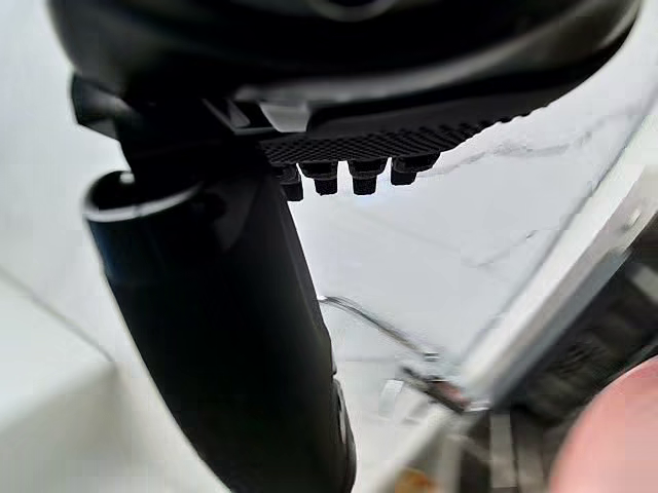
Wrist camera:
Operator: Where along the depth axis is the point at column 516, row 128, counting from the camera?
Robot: About 16.5 inches.
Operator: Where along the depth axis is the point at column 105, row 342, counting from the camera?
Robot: About 34.8 inches.
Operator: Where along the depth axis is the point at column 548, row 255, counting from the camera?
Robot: About 17.4 inches.
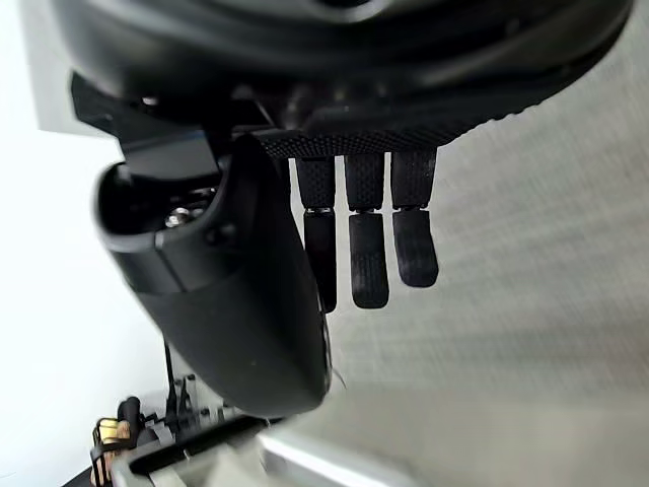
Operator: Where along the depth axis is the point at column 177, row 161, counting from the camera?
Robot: About 2.2 inches.
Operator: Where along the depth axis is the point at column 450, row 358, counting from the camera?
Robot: About 28.6 inches.
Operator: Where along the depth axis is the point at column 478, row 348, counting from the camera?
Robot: About 26.4 inches.
